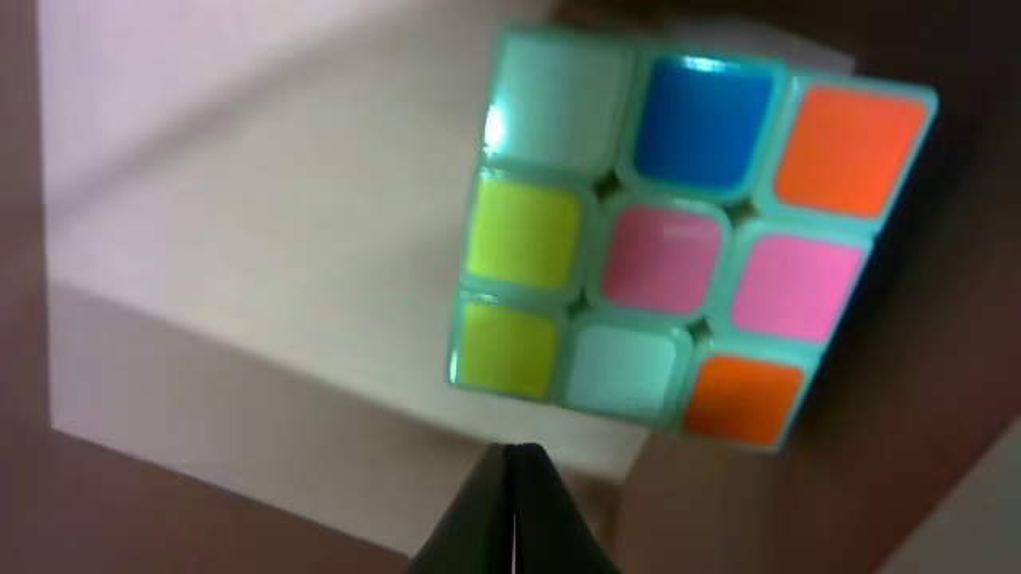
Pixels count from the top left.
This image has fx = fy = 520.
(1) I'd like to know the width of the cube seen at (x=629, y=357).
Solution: I'd put it at 0.018 meters.
